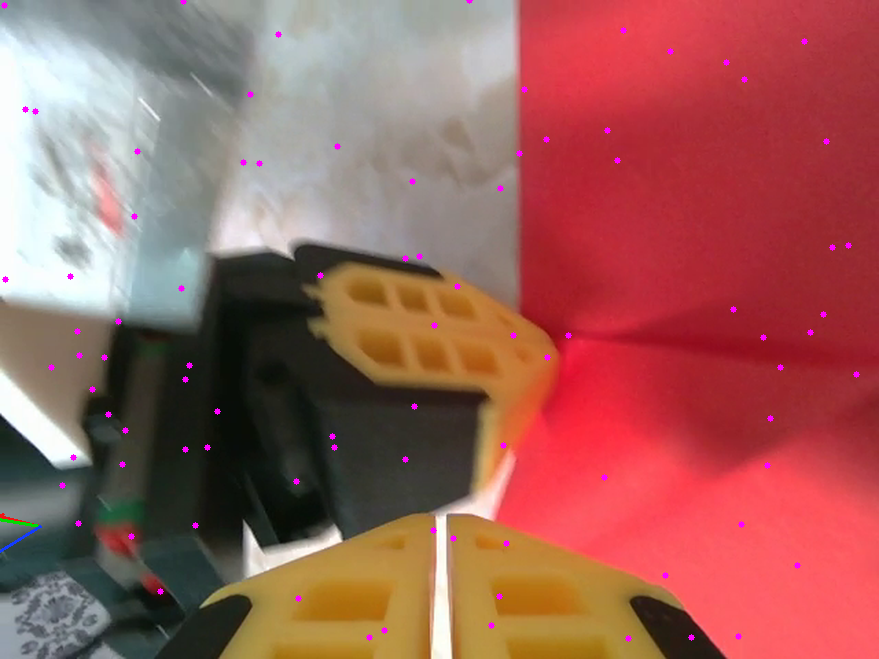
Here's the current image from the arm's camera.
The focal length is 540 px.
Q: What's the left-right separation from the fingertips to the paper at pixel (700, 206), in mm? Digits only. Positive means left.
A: -55
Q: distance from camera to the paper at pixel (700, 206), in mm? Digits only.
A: 114
